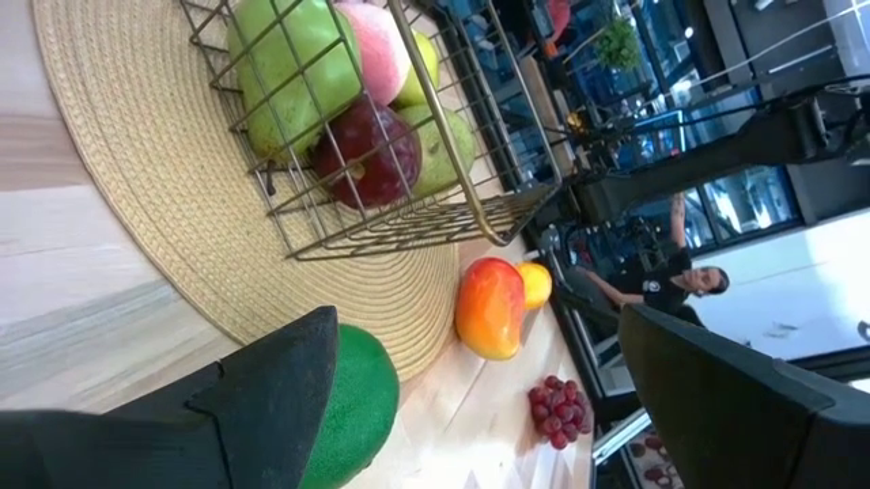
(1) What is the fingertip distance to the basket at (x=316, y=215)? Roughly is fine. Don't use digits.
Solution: Twenty centimetres.
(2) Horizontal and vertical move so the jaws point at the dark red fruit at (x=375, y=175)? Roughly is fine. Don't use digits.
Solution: Left five centimetres, then up zero centimetres.
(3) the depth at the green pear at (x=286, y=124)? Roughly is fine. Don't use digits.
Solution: Twenty-four centimetres.
